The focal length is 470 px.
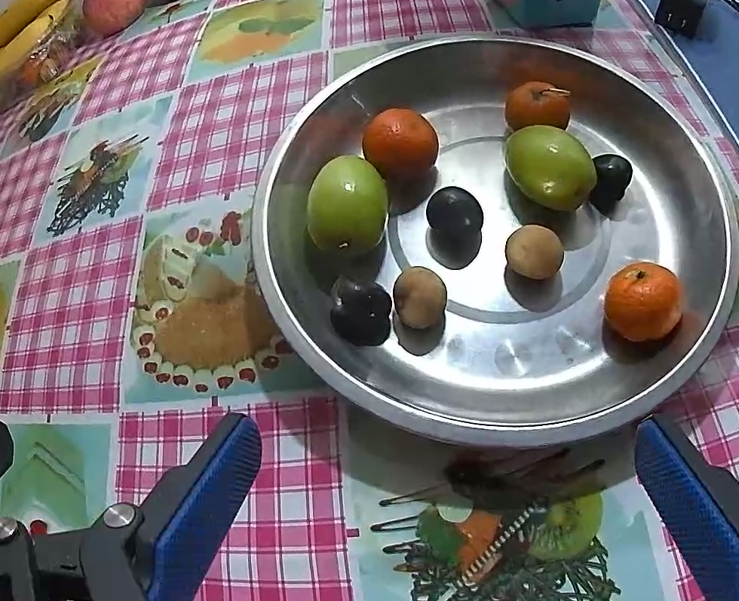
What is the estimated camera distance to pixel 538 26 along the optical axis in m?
0.284

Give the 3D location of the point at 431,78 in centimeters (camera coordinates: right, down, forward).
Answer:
(3.4, -13.3, 25.2)

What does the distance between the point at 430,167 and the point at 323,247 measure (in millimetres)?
69

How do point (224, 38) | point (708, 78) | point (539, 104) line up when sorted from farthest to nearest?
point (224, 38), point (708, 78), point (539, 104)

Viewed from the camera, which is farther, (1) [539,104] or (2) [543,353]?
(1) [539,104]

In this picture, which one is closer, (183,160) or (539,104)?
(539,104)

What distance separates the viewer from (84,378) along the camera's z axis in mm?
228

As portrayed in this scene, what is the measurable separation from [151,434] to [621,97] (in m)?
0.311

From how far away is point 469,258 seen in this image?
0.217 metres

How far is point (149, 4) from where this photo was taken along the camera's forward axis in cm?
41.6

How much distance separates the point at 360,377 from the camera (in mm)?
173

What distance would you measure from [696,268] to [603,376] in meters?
0.072

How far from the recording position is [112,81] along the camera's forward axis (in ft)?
1.138

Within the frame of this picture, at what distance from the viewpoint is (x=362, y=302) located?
19.5 cm

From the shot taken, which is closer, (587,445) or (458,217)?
(587,445)

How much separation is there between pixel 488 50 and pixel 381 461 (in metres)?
0.234

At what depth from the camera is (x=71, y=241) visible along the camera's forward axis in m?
0.274

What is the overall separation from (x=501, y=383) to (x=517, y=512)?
56 mm

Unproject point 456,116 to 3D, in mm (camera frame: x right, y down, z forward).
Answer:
(49, -109, 256)

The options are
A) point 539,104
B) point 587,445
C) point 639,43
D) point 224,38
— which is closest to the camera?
point 587,445

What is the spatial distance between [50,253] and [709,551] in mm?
372

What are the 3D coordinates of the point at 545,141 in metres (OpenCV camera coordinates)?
(0.081, -0.076, 0.198)

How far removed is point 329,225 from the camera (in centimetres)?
20.3
